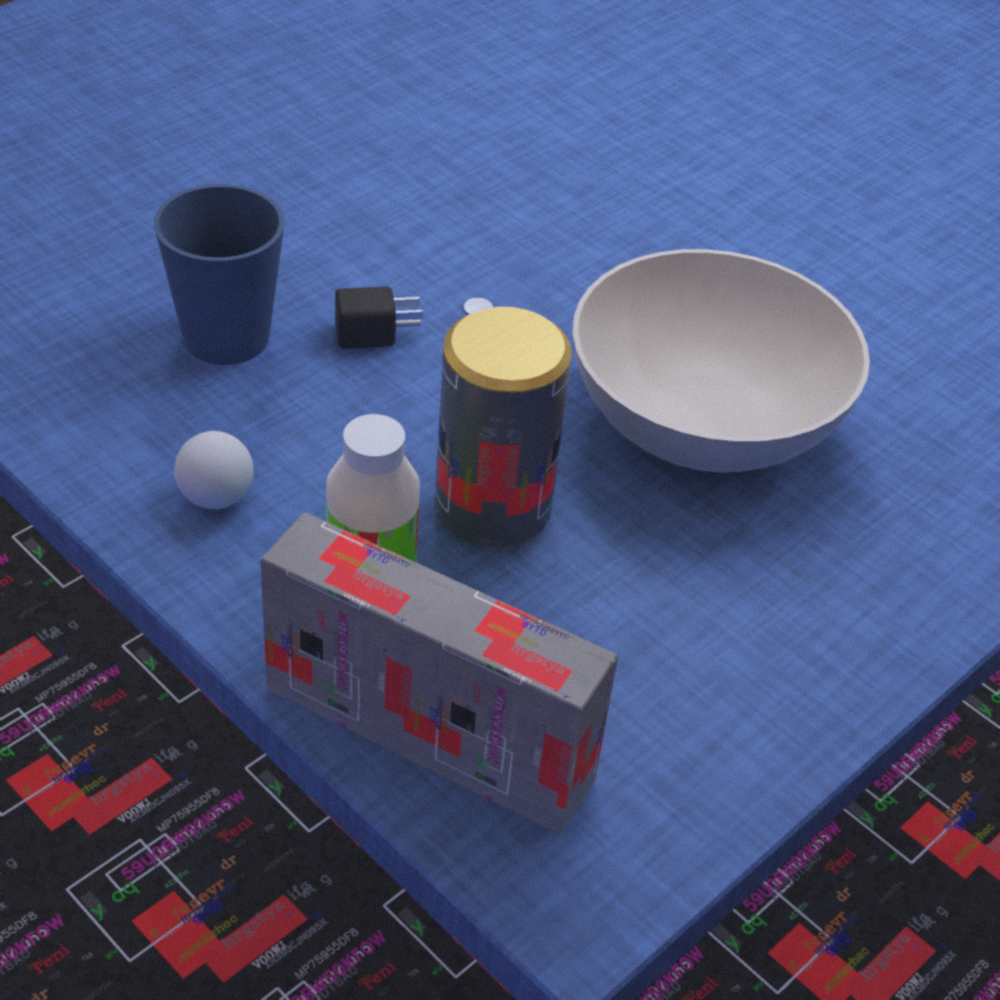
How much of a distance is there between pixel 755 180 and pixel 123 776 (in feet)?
3.192

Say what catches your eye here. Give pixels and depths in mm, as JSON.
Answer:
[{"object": "can", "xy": [500, 425], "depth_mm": 858}, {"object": "cup", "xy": [221, 287], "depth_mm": 967}]

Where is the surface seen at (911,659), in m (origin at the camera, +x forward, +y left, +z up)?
(0.891, -0.218, -0.084)

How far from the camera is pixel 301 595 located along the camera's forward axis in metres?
0.780

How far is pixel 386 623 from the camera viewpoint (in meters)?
0.761

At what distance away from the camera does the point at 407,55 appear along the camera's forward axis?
1.285 meters

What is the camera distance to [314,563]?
0.778 metres

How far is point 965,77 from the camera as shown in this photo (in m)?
1.319

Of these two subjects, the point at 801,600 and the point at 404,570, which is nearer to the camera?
the point at 404,570

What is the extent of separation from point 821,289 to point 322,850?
3.116 feet

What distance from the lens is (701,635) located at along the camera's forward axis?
2.929 ft

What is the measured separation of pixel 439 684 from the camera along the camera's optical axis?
77.0 centimetres

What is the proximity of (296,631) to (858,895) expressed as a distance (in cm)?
110.4

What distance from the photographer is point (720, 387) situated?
1.030 meters

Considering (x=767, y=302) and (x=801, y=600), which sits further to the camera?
(x=767, y=302)

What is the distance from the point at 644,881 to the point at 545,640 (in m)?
0.127

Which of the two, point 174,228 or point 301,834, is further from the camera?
point 301,834

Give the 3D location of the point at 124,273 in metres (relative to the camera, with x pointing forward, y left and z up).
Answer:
(1.075, 0.240, 0.145)
